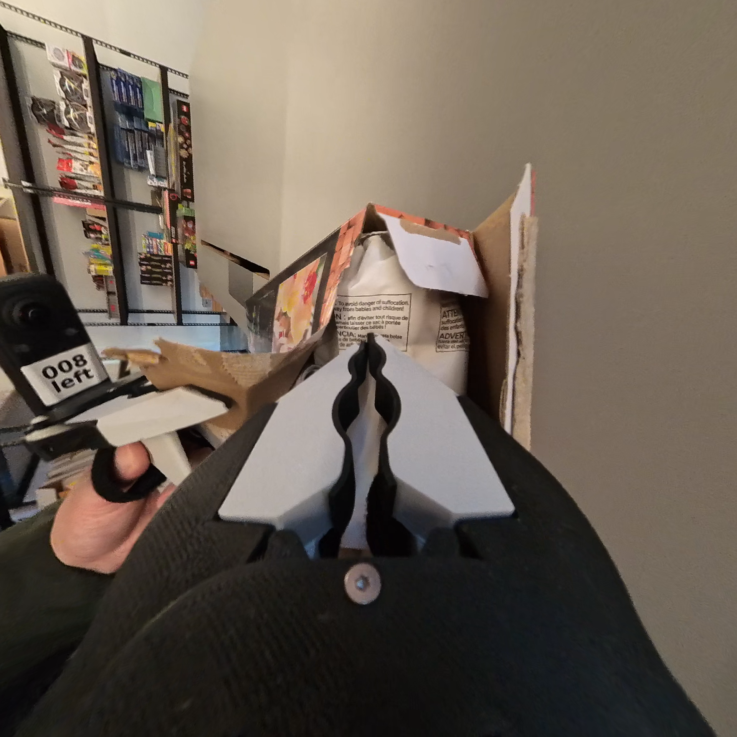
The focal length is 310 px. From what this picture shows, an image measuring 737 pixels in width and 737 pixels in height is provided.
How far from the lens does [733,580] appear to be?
0.329 feet

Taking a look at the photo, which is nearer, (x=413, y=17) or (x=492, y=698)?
(x=492, y=698)

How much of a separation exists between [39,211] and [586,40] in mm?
4631

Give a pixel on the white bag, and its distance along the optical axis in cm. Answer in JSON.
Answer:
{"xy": [382, 303], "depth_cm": 13.5}

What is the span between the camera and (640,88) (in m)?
0.11

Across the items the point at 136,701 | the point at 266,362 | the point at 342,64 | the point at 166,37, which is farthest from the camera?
the point at 166,37

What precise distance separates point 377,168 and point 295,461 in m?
0.23

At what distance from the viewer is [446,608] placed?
0.155ft

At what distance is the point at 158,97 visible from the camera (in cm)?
286.7

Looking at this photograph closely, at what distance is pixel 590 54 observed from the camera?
0.12m

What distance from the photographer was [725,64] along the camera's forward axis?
0.09 m

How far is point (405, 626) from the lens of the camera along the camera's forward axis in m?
0.04

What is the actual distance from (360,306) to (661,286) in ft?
0.36

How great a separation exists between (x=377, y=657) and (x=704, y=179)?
0.16 m

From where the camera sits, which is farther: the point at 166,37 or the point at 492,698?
the point at 166,37

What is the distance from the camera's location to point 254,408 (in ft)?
0.48

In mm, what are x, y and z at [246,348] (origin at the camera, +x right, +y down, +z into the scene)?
(-1502, -243, 3798)

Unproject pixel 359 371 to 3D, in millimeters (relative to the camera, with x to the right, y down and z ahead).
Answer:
(-4, 1, 121)
